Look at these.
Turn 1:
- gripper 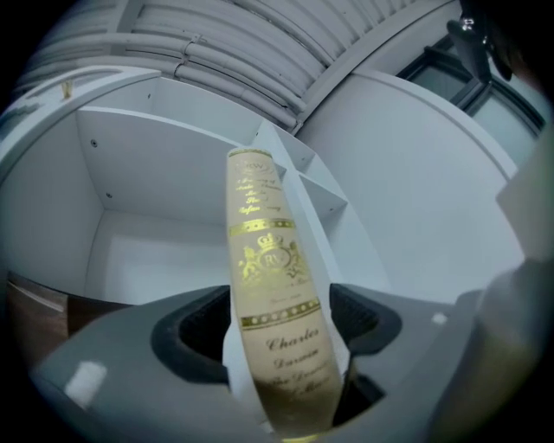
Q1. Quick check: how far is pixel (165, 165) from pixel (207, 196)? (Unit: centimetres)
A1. ~10.4 cm

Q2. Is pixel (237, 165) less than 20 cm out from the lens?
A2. Yes

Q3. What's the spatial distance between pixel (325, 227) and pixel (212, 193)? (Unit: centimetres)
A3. ~40.1 cm

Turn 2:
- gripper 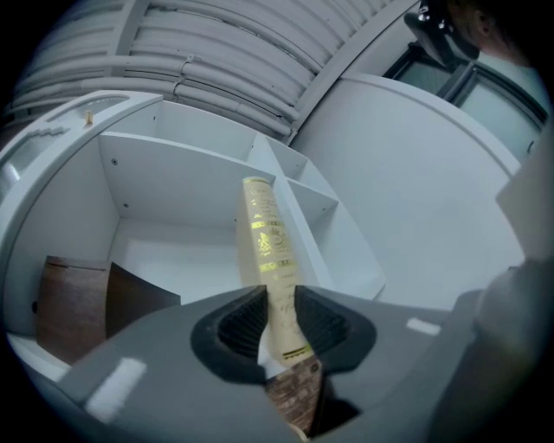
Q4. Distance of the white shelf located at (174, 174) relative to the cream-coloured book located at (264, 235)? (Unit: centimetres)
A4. ~25.0 cm

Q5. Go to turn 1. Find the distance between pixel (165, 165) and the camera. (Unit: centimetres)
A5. ~17.3 cm

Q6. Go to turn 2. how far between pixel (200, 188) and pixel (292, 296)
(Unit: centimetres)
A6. ~29.1 cm

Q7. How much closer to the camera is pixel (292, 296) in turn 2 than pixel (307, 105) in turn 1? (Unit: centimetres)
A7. 89.9 cm

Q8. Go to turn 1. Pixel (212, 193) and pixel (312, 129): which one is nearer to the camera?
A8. Pixel (212, 193)

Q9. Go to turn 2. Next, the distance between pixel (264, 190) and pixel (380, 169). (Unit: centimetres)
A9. ~82.6 cm

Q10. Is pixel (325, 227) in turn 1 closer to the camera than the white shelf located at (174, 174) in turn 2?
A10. No

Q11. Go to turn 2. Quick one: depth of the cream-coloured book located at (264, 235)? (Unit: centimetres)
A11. ~12.8 cm

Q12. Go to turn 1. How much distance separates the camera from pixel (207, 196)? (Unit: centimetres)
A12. ~25.9 cm

